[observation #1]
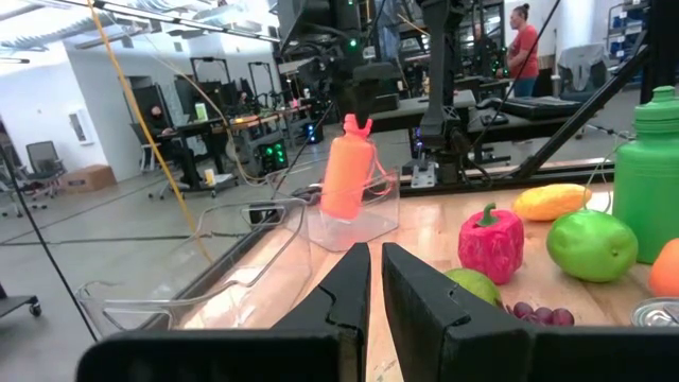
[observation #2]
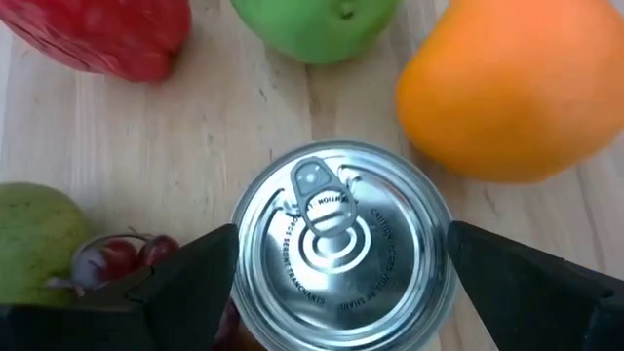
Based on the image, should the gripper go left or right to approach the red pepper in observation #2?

Left.

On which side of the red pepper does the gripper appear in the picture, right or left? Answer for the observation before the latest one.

Left.

